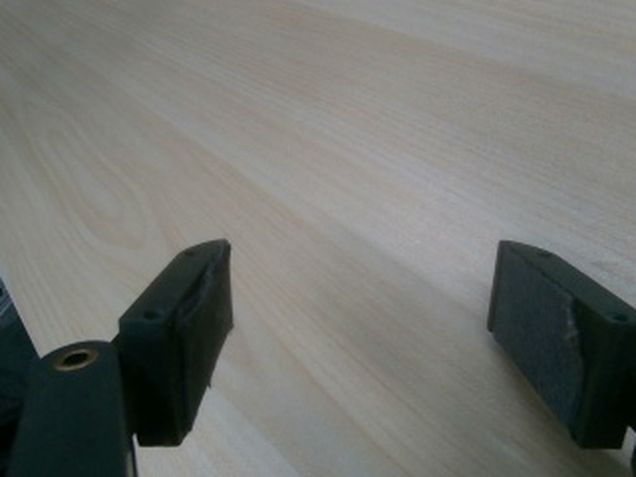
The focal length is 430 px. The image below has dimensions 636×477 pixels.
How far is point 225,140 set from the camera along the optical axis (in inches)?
7.42

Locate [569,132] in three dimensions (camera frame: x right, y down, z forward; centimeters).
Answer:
(7.6, -3.2, 12.9)

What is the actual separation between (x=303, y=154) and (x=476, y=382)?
10.1 centimetres

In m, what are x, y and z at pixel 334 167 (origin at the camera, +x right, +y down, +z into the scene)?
(0.006, -0.026, 0.159)

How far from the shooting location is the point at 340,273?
0.141m

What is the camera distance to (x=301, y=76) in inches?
7.30

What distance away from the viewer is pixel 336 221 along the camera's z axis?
149mm

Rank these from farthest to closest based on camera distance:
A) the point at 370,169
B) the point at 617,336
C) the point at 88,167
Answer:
the point at 88,167
the point at 370,169
the point at 617,336

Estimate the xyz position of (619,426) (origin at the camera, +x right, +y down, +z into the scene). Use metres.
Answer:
(0.047, 0.030, 0.067)

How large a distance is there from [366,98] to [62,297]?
6.14 inches

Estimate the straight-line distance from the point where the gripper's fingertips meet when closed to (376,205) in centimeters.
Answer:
3.9

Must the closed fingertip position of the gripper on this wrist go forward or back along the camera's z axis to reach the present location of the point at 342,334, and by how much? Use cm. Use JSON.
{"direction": "forward", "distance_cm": 2.1}

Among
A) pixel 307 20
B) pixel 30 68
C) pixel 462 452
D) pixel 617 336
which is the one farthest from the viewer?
pixel 30 68

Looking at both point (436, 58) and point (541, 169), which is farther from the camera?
point (436, 58)

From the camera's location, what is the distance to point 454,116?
0.147 m

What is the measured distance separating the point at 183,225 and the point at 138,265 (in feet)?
0.084

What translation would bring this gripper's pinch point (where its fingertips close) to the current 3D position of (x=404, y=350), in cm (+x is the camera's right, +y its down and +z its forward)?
(1.5, 2.6, 1.1)

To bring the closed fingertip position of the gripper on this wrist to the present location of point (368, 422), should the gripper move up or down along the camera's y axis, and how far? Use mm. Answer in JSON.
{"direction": "down", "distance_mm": 45}

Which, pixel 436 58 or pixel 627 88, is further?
pixel 436 58

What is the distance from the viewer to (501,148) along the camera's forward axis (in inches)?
5.34

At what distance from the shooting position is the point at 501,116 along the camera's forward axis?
0.459 feet

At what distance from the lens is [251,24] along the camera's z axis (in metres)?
0.214

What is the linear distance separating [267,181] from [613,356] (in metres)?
0.130

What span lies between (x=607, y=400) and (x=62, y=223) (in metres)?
0.227

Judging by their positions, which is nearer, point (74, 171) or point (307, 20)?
point (307, 20)

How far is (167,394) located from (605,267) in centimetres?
10.9

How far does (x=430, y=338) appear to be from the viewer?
0.122 m
